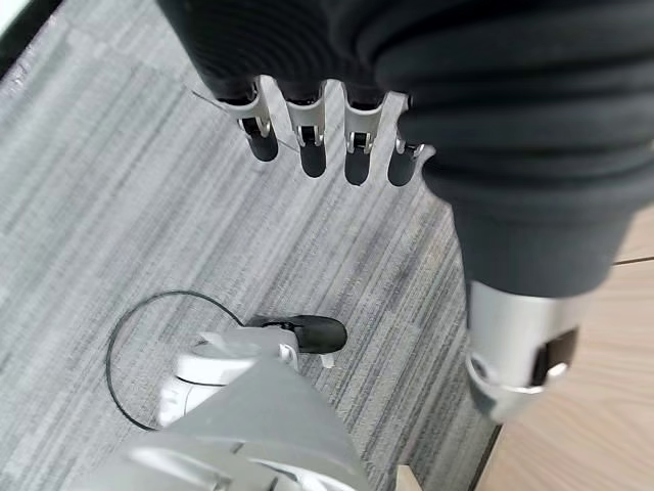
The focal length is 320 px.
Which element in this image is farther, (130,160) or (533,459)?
(130,160)

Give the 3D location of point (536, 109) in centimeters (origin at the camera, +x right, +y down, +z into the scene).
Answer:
(2.9, -2.2, 4.7)

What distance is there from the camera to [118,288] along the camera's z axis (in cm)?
59.9

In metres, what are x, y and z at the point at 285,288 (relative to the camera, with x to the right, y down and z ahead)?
(-0.094, 0.051, 0.613)

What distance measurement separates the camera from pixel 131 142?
0.637 m

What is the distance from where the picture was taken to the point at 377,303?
61.8cm

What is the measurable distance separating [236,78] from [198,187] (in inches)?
23.50

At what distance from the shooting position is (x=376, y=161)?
2.157ft

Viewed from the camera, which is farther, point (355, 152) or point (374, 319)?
point (374, 319)

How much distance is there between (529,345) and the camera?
0.070 m

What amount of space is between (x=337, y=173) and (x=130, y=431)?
0.607m

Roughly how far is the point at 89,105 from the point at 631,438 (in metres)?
1.011

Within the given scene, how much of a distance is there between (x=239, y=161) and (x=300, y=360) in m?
0.407

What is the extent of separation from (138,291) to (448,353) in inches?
23.26

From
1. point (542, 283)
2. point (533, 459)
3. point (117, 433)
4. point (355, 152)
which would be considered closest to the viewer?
point (542, 283)

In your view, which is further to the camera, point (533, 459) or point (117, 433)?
point (117, 433)

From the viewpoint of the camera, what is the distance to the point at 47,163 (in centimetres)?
62.4

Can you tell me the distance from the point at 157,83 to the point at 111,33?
0.497ft

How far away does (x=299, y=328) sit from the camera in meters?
0.572

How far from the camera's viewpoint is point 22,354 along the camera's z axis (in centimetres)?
57.5

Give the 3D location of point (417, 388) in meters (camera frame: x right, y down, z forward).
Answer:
(0.153, 0.234, 0.599)

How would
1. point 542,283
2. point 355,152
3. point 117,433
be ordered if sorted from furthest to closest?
point 117,433
point 355,152
point 542,283

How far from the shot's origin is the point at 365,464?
57.3 centimetres
